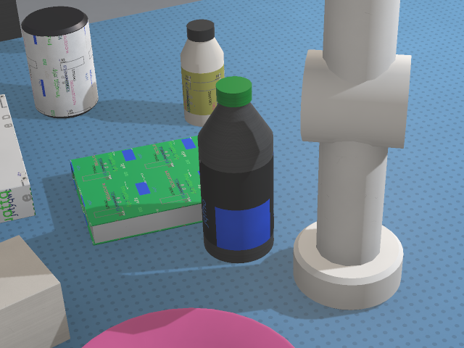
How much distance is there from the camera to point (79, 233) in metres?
0.856

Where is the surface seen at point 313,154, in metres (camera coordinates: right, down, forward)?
(0.087, -0.021, 0.960)

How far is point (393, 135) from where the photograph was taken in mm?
667

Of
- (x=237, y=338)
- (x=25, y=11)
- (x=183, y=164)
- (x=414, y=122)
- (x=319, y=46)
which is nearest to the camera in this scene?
(x=237, y=338)

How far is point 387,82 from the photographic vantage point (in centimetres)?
65.5

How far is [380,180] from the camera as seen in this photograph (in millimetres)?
715

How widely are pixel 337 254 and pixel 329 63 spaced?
171 millimetres

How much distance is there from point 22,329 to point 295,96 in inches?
19.01

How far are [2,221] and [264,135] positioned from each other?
28.5 cm

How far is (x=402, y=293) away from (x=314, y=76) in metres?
0.223

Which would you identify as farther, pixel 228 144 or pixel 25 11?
pixel 25 11

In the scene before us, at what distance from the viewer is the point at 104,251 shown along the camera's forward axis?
32.81 inches

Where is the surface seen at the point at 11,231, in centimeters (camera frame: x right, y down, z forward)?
(-21.1, 5.5, 86.2)

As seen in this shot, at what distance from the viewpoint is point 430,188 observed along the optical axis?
2.957ft

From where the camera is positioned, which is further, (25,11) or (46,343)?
(25,11)

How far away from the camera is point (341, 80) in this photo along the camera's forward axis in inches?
26.02

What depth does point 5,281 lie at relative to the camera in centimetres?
70.7
